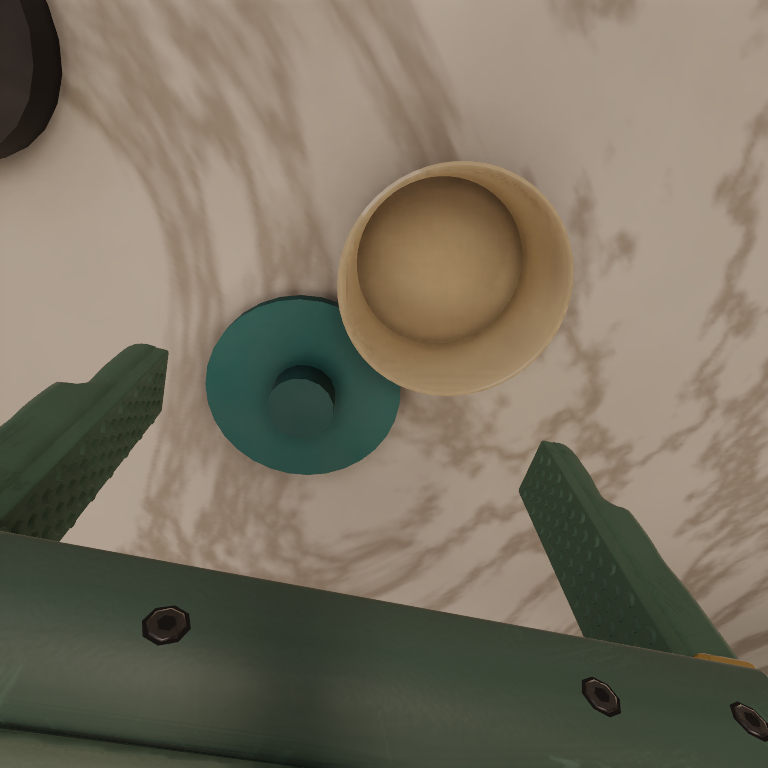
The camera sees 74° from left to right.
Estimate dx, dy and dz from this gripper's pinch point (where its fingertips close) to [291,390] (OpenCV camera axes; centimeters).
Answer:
(-4.1, -0.9, 11.6)

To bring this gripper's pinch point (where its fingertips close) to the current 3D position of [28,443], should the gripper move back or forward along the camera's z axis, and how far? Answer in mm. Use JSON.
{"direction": "back", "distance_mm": 62}

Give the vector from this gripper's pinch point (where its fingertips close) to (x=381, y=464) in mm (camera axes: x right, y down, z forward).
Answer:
(6, 38, 170)

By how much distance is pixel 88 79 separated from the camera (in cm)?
23.2

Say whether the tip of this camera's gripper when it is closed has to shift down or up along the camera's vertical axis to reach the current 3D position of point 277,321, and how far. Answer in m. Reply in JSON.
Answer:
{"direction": "up", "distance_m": 0.046}

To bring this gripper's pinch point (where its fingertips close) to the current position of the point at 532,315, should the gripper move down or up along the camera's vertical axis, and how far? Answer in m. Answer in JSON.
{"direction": "up", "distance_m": 0.045}

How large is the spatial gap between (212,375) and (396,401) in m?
0.104

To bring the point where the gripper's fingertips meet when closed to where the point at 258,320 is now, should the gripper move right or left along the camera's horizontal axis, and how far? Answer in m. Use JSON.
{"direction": "left", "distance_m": 0.059}

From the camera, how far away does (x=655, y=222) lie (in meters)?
0.266

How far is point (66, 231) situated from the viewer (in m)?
0.259

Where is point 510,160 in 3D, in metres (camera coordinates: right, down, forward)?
(0.062, -0.110, 0.252)

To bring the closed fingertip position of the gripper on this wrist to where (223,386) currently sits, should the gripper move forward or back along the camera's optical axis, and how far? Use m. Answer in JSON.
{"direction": "forward", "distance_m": 0.135}

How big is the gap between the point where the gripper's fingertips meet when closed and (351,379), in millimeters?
137

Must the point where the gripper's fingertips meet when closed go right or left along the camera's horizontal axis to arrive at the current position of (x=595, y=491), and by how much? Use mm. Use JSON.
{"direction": "right", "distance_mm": 64}

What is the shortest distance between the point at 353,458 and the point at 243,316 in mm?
106

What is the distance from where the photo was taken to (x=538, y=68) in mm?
236

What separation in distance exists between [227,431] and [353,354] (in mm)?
88

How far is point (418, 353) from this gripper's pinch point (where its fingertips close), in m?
0.121

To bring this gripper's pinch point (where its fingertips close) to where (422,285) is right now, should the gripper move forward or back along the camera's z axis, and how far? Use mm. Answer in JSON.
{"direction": "forward", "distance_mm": 115}

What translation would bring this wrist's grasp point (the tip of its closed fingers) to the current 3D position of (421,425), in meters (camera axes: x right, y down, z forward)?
(0.031, 0.013, 0.160)
